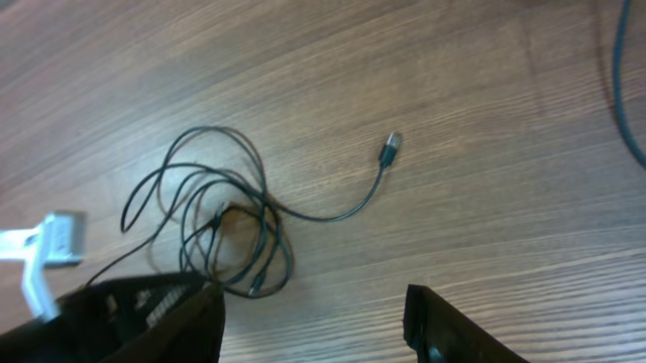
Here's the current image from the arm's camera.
Could you work out how far sideways the hand must move to line up with the small plug connector at [389, 150] in m?
Answer:
right by 0.065 m
Along the gripper's pointing direction, how far is the fingertip plane from the small plug connector at [389, 150] in m?
Answer:
0.228 m
